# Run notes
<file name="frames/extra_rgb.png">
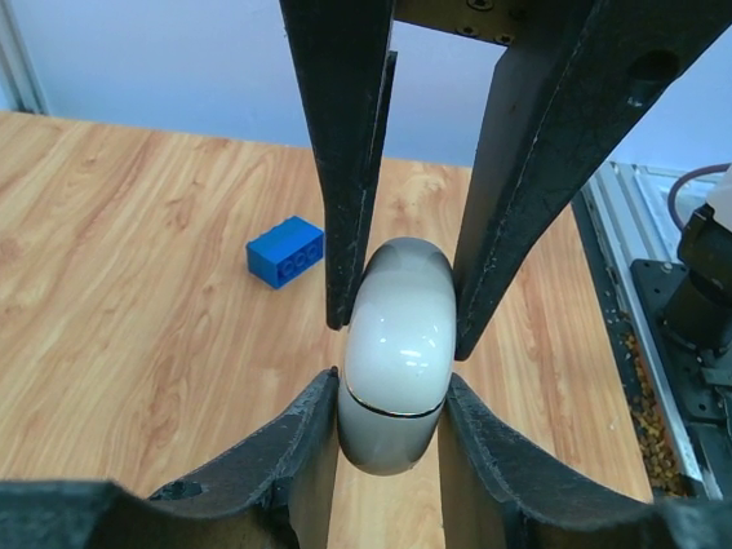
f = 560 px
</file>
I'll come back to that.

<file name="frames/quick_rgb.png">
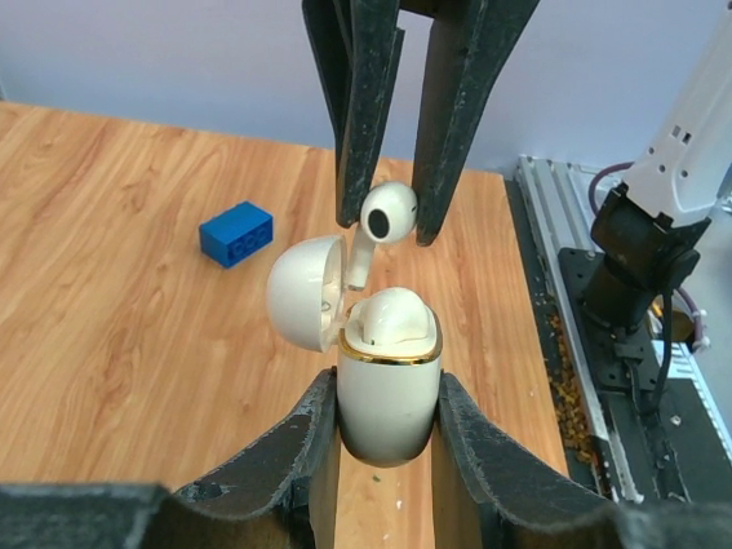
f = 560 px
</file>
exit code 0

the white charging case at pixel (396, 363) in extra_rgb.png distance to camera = 11 centimeters
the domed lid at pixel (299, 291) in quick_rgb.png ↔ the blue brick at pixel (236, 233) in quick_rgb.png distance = 45 centimeters
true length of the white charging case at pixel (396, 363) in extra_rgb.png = 5 centimeters
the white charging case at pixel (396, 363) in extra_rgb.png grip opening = 2 centimeters
